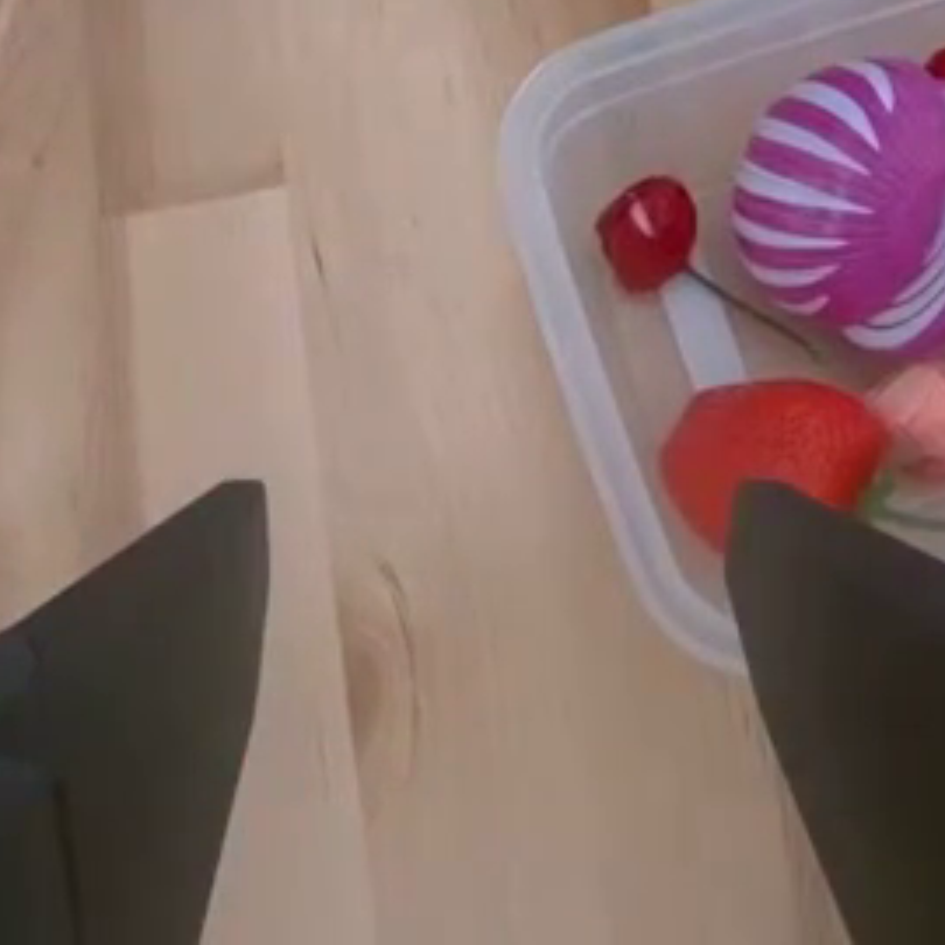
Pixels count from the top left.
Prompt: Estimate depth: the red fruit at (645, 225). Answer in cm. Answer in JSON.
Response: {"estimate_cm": 24.2}

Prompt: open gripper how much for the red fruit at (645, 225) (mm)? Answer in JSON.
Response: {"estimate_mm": 21}

